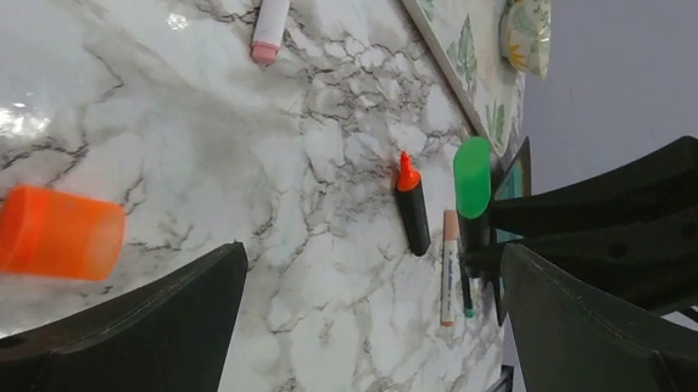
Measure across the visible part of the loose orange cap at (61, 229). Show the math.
Physical size ≈ 2.6 cm
Edge pixels: (56, 277), (65, 193)
Size in pixels = √((65 - 56)² + (277 - 193)²) = 84 px
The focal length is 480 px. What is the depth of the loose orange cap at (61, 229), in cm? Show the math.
Distance = focal length × physical size / size in pixels = 480 × 2.6 / 84 = 14.9 cm
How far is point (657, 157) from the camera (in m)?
0.237
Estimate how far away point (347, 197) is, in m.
0.320
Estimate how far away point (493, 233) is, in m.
0.270
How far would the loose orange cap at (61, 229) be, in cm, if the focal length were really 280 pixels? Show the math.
Distance = focal length × physical size / size in pixels = 280 × 2.6 / 84 = 8.7 cm
